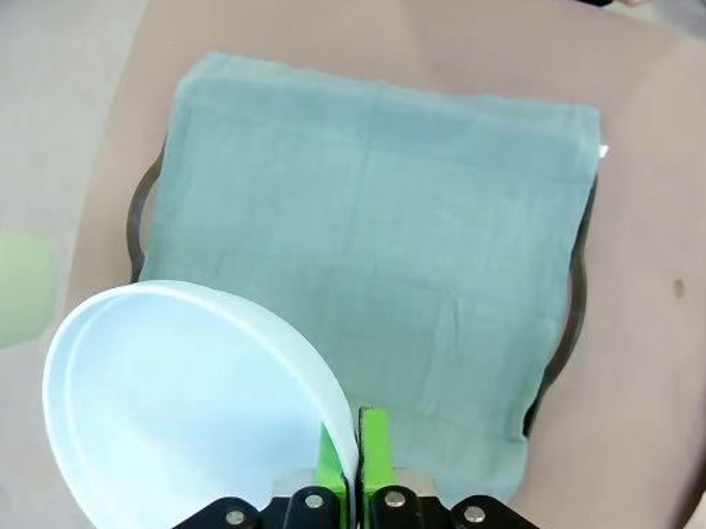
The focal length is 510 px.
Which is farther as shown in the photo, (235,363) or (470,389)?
(470,389)

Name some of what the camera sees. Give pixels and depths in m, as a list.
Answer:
- bowl (180, 405): 0.166 m

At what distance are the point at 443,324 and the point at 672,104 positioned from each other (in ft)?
0.950

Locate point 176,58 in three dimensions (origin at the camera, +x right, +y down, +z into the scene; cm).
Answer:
(-19.1, -22.7, 50.7)

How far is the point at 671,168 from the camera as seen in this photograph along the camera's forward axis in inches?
14.97

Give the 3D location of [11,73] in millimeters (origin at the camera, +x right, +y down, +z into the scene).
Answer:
(-1411, -820, 1697)

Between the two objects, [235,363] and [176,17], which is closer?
[235,363]

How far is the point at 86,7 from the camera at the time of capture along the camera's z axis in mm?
1611

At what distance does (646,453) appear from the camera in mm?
373

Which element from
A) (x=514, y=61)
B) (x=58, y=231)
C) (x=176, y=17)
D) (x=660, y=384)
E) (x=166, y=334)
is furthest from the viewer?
(x=58, y=231)

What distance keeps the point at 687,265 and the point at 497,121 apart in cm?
20.5

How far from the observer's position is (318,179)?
452 mm

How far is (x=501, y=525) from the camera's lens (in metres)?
0.095

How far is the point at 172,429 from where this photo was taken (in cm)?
16.8

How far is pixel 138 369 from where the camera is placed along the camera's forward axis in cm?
16.1

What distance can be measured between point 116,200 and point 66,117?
138.7cm

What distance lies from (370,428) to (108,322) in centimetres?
9.0

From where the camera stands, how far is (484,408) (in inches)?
15.95
